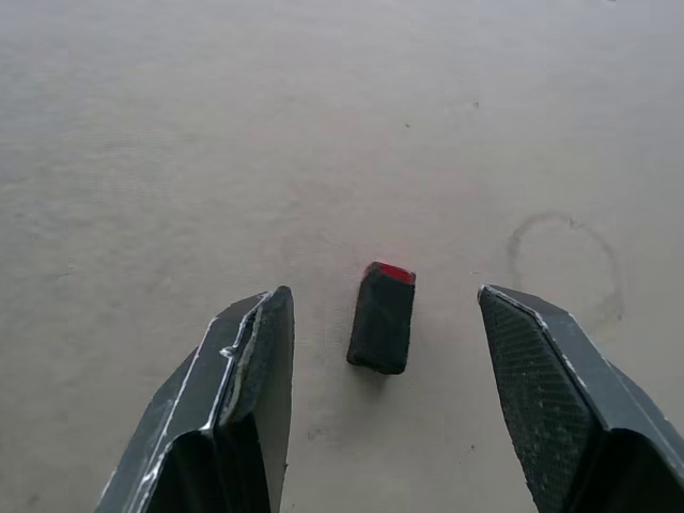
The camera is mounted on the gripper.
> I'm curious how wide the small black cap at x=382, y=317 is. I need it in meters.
0.016 m
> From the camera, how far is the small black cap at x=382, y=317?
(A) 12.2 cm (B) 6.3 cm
(A)
